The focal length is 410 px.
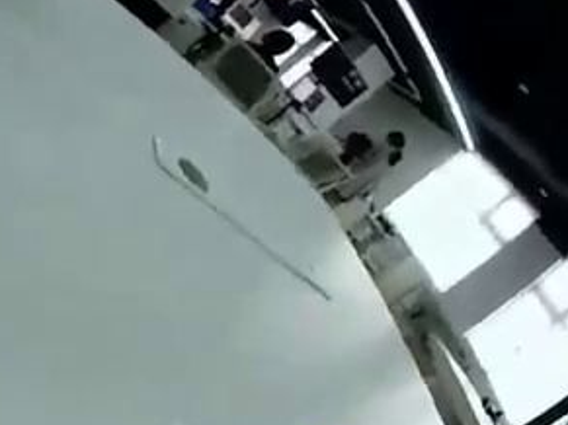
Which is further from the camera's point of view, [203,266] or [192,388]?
[203,266]

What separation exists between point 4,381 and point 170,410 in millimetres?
78

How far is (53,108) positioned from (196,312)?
6.66 inches

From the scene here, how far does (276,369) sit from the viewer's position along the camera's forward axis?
27.2cm

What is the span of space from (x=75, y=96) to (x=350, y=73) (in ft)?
12.08

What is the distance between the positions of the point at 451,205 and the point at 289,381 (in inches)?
229.06

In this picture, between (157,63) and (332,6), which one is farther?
(332,6)

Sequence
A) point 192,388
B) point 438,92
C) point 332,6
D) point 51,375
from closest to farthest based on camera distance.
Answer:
point 51,375 → point 192,388 → point 438,92 → point 332,6

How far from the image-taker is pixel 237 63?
2417 millimetres

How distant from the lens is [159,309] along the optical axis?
20.2 centimetres

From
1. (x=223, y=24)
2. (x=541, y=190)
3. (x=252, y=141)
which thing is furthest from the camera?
(x=541, y=190)

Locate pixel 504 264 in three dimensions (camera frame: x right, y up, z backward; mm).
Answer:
(2866, -566, -4748)

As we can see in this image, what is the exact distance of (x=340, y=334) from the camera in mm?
467

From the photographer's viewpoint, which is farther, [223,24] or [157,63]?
[223,24]

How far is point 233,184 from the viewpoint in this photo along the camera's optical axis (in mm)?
485

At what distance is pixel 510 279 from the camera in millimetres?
4611

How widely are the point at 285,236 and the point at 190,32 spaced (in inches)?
106.31

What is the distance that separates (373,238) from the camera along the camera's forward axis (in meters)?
4.83

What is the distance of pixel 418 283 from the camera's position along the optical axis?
16.757 ft

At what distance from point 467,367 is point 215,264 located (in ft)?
15.98

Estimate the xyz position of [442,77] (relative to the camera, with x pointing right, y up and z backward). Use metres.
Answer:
(2.035, 1.719, -4.765)

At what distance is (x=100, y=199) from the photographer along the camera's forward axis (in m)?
0.22

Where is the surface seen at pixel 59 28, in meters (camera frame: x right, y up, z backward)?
(-0.222, 0.202, -0.356)
